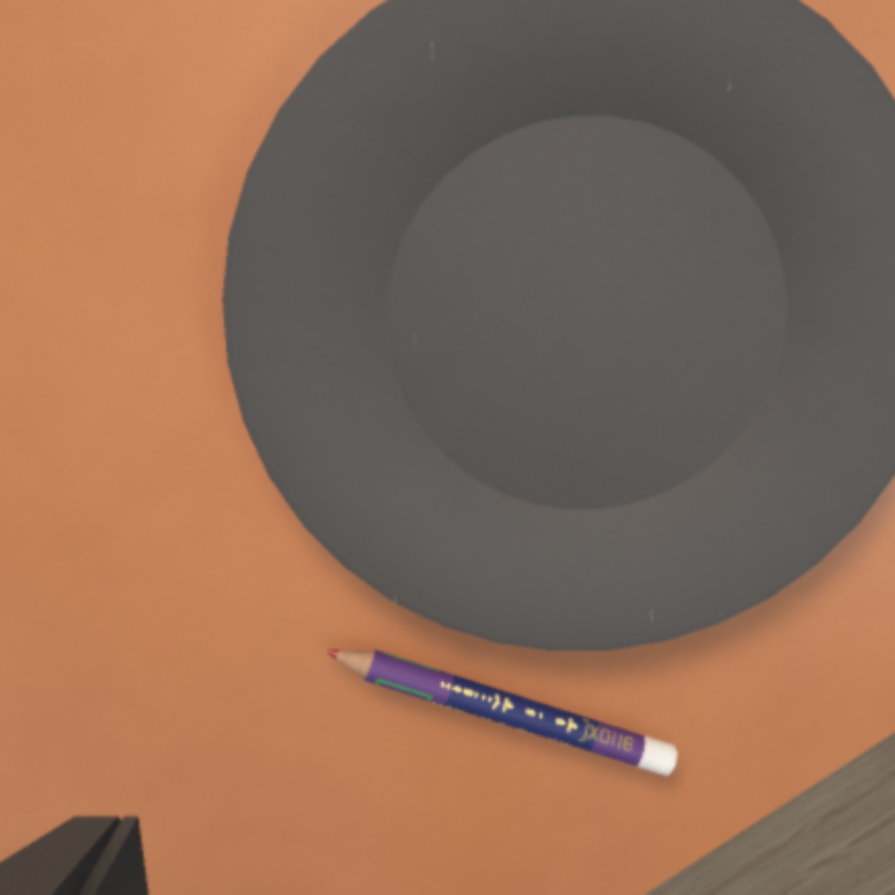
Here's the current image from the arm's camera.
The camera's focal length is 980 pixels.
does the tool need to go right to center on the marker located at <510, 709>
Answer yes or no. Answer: no
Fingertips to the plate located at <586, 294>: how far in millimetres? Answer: 252 mm
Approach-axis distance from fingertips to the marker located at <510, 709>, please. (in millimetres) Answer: 247 mm
